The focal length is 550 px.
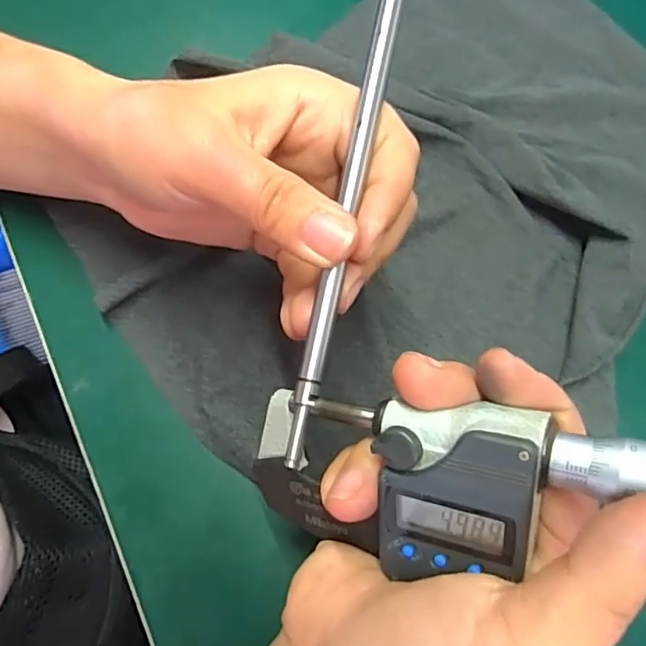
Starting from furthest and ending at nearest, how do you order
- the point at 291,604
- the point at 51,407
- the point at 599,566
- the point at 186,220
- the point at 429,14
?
1. the point at 51,407
2. the point at 429,14
3. the point at 186,220
4. the point at 291,604
5. the point at 599,566

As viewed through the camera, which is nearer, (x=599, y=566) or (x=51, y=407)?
(x=599, y=566)

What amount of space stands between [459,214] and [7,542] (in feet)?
1.03

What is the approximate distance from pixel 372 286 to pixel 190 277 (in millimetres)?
86

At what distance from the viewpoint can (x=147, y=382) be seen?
0.826 ft

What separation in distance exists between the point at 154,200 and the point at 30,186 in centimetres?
9.3

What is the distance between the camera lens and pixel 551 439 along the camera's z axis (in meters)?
0.13

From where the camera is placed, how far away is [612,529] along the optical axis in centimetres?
10.9

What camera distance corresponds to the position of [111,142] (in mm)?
181

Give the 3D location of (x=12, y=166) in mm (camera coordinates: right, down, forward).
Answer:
(-125, -62, 240)

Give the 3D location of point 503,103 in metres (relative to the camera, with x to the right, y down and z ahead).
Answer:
(0.094, -0.110, 0.292)

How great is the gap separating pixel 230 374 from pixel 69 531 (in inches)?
6.94

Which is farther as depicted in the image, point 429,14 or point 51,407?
point 51,407

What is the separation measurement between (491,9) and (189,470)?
281 mm

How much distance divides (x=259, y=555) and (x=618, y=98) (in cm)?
28.2

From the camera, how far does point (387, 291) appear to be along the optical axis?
0.26 meters

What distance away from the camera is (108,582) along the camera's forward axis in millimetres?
328

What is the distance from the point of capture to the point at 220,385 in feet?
0.81

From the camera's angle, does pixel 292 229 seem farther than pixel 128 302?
No

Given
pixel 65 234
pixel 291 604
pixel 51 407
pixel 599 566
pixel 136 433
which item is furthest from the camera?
pixel 51 407

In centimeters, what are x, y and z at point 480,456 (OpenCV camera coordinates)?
(3.9, 3.4, 13.0)

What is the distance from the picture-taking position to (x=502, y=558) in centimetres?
13.4

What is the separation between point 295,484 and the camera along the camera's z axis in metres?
0.18
